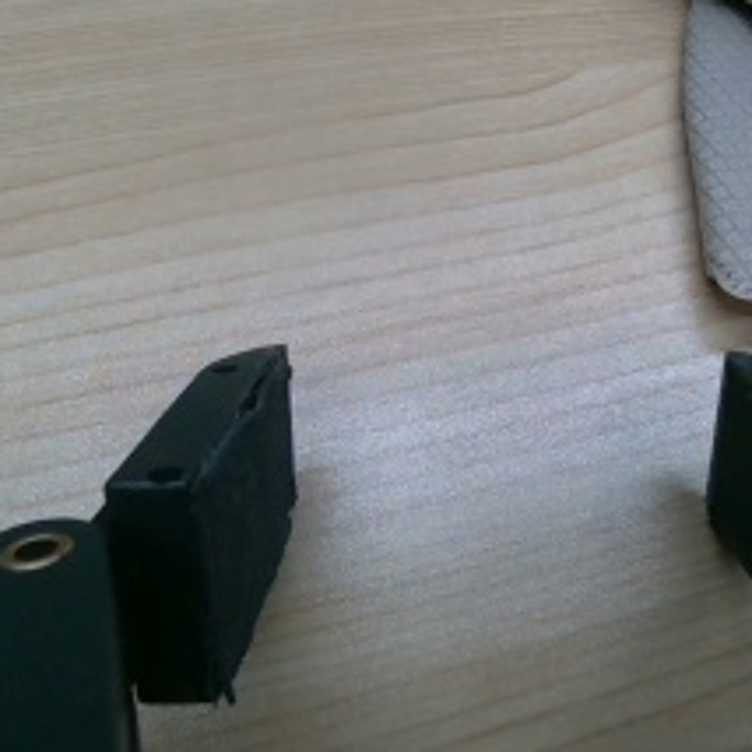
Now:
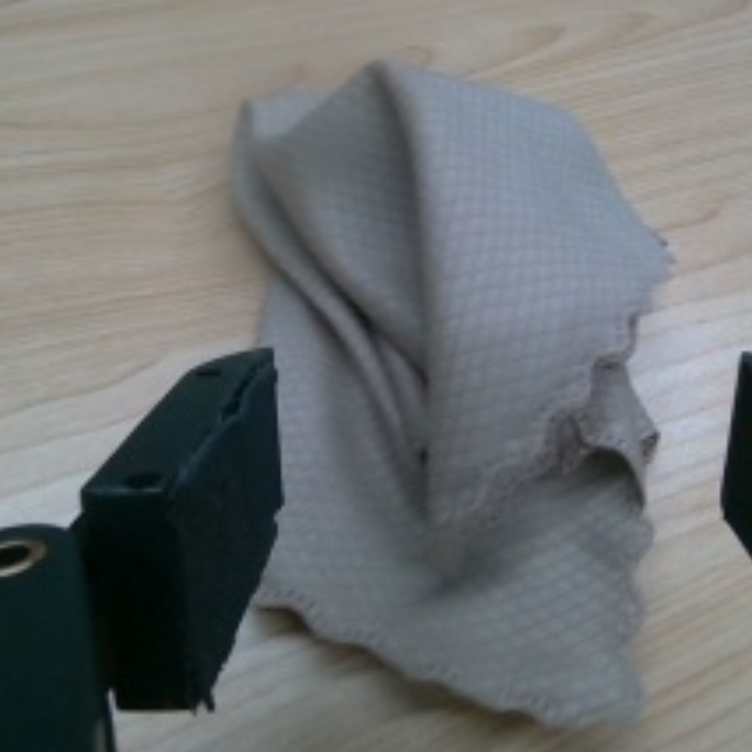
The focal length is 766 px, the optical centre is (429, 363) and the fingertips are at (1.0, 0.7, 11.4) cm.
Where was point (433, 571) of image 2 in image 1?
out of view
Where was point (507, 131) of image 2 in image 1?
out of view
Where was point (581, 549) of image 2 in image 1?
out of view
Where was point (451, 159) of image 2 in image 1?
out of view
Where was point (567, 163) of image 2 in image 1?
out of view
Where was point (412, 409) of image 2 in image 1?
out of view
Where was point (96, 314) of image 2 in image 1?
[500, 28]
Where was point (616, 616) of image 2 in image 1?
out of view
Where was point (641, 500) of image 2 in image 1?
out of view
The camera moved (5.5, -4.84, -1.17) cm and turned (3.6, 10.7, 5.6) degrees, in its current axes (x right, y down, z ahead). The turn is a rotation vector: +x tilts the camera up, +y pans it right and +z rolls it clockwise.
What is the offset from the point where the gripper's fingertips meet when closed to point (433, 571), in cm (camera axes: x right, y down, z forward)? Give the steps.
In image 1: out of view, so can't triangulate
Depth ≈ 14.7 cm
Right of the camera = (x - centre x) · depth / focal length = (433 - 429) · 14.7 / 766 = 0.1 cm
Down from the camera = (y - centre y) · depth / focal length = (571 - 363) · 14.7 / 766 = 4.0 cm
Offset = (right, down, depth) - fingertips = (0.1, 4.0, 14.7) - (1.0, 0.7, 11.4) = (-0.9, 3.3, 3.3) cm
Would the fingertips close on that exact spot? no
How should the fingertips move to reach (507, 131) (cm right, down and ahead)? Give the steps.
In image 1: out of view, so can't triangulate
Depth ≈ 15.2 cm
Right of the camera = (x - centre x) · depth / focal length = (507 - 429) · 15.2 / 766 = 1.5 cm
Down from the camera = (y - centre y) · depth / focal length = (131 - 363) · 15.2 / 766 = -4.6 cm
Offset = (right, down, depth) - fingertips = (1.5, -4.6, 15.2) - (1.0, 0.7, 11.4) = (0.5, -5.3, 3.8) cm
Would the fingertips close on that exact spot? no
